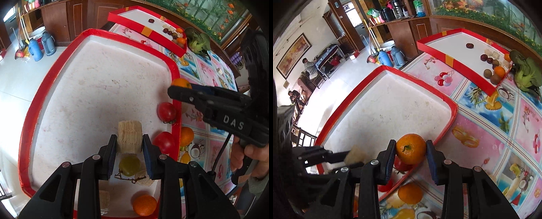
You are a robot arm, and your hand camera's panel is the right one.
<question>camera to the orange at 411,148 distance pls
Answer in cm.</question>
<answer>9.9 centimetres.</answer>
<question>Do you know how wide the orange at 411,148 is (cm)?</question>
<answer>3.1 centimetres.</answer>
